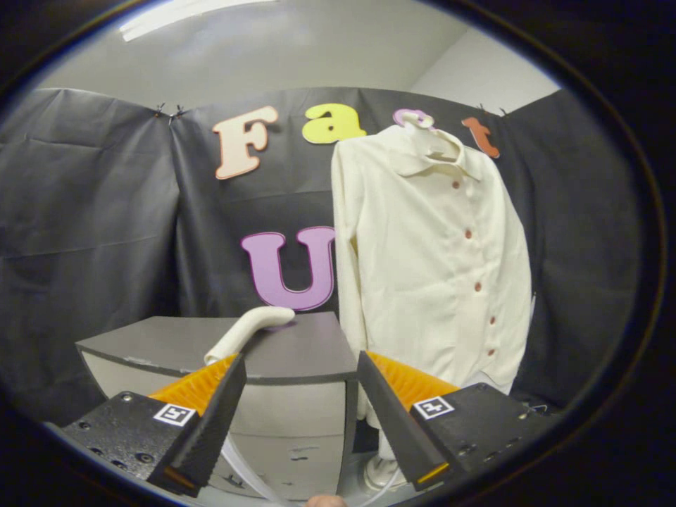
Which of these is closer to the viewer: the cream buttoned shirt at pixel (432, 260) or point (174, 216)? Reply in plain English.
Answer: The closer one is the cream buttoned shirt at pixel (432, 260).
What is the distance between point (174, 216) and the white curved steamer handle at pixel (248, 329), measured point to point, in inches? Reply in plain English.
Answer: Around 22.4 inches, point to point.
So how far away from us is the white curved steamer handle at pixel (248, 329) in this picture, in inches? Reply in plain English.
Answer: That's 13.2 inches.
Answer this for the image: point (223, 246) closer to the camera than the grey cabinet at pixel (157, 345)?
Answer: No
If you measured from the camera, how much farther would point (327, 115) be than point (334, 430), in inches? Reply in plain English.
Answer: The gap is 19.9 inches.
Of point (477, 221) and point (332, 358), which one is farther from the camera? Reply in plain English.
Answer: Point (477, 221) is further.
